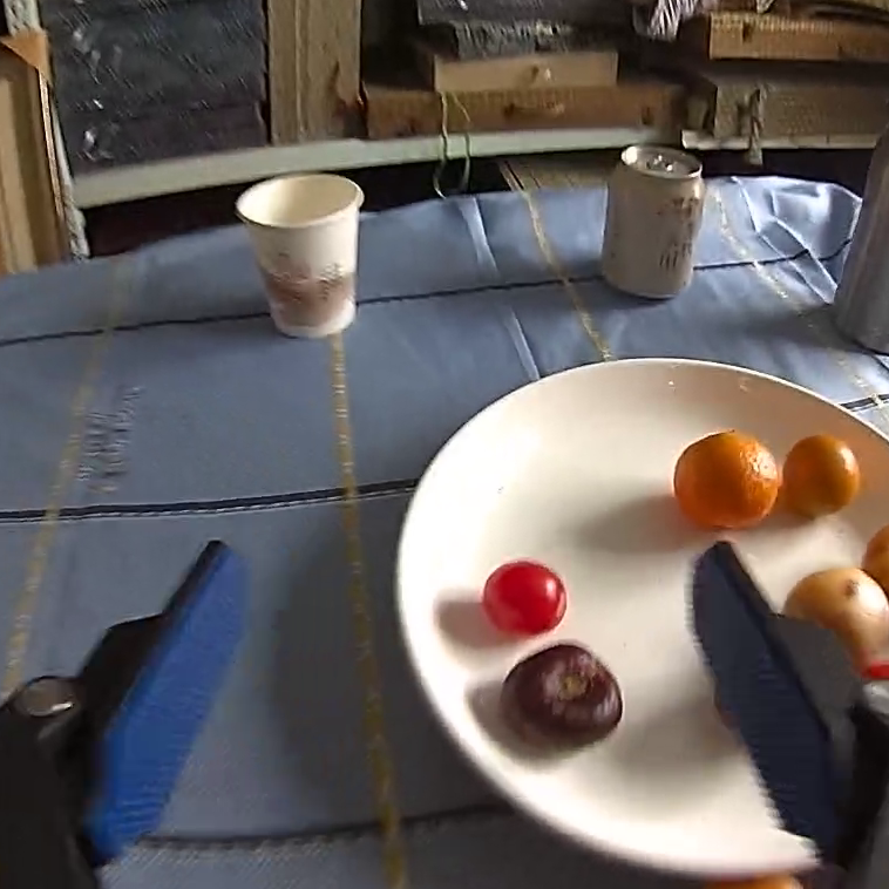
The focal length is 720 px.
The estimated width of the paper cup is 5.9 centimetres.
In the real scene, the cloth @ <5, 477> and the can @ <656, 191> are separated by 42.2 centimetres, point to point.
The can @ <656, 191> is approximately 6.2 centimetres in width.
